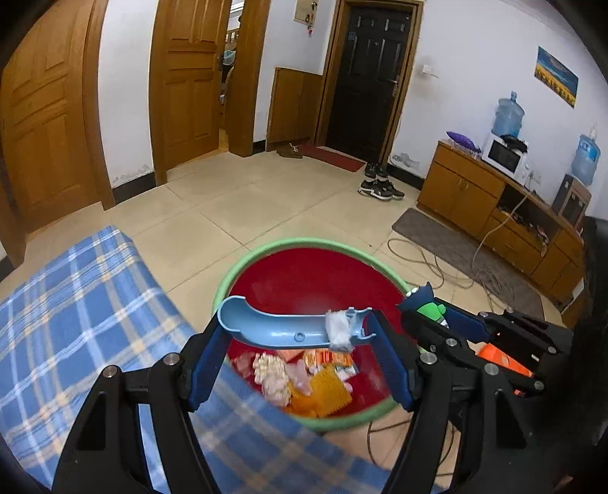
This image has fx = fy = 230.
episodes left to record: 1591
In the real world, how wide is the crumpled white wrapper located at (338,329)?

about 1.2 cm

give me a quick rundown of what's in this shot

A black and blue gripper holds a light blue curved piece with a white crumpled bit on it over a red tub of mixed items, next to a blue plaid cloth in a tiled room with wooden doors and a cabinet.

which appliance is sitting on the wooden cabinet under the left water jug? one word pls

Microwave

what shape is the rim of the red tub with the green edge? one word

Round

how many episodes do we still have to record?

There are 1591 episodes left to record.

Compare the depth of the wooden cabinet located at (494,200) and the light blue curved dustpan located at (274,323). Which is farther?

the wooden cabinet

